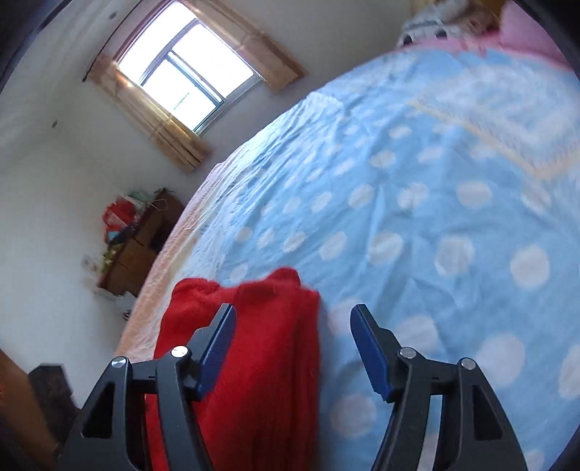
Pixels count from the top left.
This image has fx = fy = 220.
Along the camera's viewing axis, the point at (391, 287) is 13.4 cm out.
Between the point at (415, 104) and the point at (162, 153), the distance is 224.1 cm.
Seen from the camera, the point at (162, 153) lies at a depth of 178.5 cm.
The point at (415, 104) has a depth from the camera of 24.2 cm.
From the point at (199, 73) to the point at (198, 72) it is 1.2 cm.
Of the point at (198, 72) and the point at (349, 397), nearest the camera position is the point at (349, 397).
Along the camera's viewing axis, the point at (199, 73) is 144.8 cm out.
